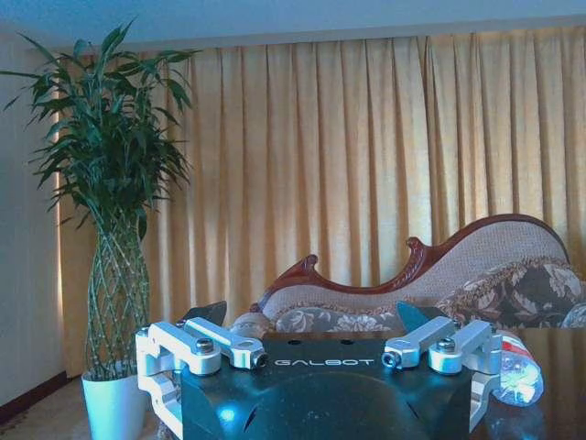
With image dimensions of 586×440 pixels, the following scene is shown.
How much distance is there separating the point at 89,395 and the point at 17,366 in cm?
82.4

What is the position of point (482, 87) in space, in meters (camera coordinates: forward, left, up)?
(2.504, -1.315, 0.958)

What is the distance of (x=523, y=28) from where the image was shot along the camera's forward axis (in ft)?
8.120

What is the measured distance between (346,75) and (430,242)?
4.222ft

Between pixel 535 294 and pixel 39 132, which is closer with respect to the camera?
pixel 535 294

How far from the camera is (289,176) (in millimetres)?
2521

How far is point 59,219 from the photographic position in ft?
8.458

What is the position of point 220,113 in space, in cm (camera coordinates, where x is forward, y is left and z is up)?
(255.6, 53.0, 79.0)

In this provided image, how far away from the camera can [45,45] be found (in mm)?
2330

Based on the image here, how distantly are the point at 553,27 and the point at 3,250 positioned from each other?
12.614 feet

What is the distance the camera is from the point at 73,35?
2217 millimetres

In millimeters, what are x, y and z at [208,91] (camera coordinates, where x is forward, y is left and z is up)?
(2563, 617, 950)

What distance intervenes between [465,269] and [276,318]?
1.001 m

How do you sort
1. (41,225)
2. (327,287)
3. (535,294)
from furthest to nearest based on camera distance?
(41,225), (327,287), (535,294)

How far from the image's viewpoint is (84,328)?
2496 millimetres

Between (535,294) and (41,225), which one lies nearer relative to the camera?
(535,294)

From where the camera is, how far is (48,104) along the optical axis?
183.4 centimetres

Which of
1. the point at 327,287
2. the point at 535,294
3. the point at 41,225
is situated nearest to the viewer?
the point at 535,294

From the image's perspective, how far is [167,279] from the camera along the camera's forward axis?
2538mm

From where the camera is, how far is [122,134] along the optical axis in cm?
179.9

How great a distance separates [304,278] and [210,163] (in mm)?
1140

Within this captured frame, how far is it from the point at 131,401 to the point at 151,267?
3.112 feet
